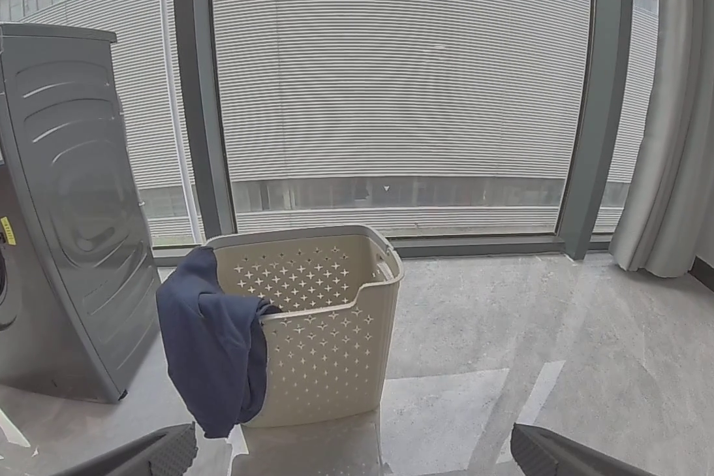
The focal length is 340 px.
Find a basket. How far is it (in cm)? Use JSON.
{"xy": [333, 280], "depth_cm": 79.6}
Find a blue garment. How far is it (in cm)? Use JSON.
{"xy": [211, 329], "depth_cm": 47.5}
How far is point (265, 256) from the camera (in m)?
0.74
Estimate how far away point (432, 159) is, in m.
1.27
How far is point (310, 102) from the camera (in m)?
1.13
